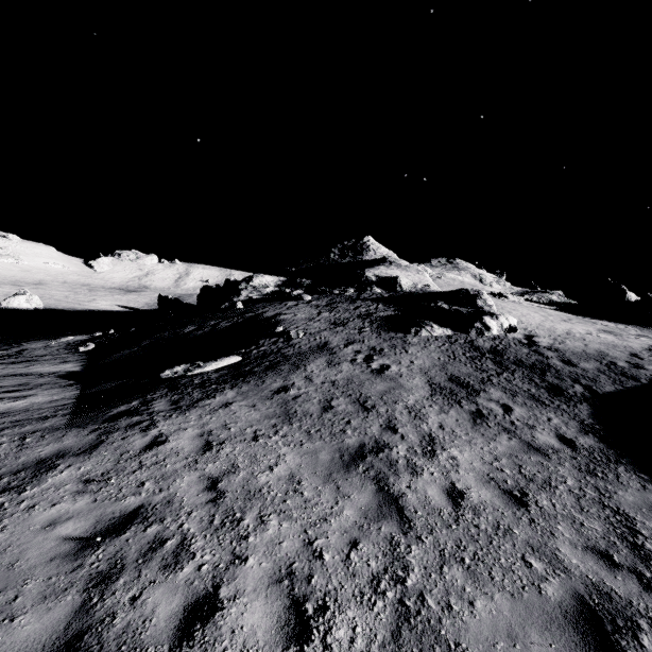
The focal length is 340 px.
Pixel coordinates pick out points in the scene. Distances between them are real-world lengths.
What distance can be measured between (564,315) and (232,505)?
122ft

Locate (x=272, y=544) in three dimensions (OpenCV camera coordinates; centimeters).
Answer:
(-71, 292, 458)

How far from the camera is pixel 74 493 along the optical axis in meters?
5.40

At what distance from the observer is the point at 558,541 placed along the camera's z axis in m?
4.82

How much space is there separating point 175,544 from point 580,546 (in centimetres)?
553

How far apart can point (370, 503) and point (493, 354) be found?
1220 cm

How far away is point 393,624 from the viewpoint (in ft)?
11.9

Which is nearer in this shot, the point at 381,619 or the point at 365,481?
the point at 381,619

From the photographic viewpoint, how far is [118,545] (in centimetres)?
444

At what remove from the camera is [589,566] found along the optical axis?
4390 mm

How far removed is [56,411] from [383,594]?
30.2 ft

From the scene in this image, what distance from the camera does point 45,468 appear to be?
6.01 m

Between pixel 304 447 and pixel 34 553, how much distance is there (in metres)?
4.30

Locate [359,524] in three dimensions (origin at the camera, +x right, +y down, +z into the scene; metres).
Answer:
(0.50, 2.92, 5.03)

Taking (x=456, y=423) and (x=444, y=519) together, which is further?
(x=456, y=423)

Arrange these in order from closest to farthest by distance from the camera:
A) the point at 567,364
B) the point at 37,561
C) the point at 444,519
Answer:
the point at 37,561 < the point at 444,519 < the point at 567,364

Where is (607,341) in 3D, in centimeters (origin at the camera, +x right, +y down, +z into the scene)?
(1525, 84, 1817)

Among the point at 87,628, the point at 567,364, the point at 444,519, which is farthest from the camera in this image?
the point at 567,364

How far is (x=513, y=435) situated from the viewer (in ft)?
26.5

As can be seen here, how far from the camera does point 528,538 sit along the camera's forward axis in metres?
4.85

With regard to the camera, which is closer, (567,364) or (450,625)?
(450,625)

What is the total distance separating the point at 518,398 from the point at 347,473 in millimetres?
6970

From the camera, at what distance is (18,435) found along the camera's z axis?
7062mm
